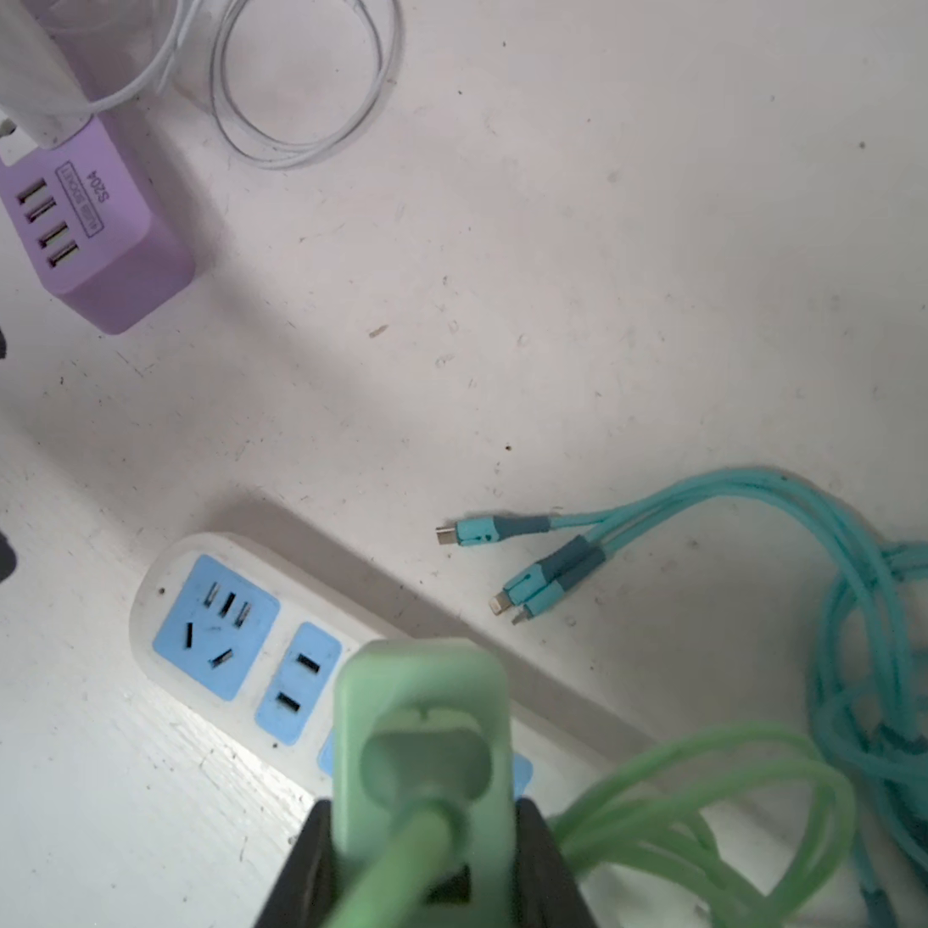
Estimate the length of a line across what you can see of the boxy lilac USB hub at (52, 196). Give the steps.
Physical span ~ 5.0 cm
Edges: (12, 220), (125, 155)
Span in pixels = sqrt((125 - 12)**2 + (220 - 155)**2) = 130 px
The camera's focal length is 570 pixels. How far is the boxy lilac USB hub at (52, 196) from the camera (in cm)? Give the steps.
Distance = focal length * physical span / span in pixels = 570 * 5.0 / 130 = 21.9 cm
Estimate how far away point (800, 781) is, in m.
0.18
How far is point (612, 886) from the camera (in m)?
0.18
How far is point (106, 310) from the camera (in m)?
0.23
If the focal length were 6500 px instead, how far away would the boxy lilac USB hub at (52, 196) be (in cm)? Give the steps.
Distance = focal length * physical span / span in pixels = 6500 * 5.0 / 130 = 250.0 cm
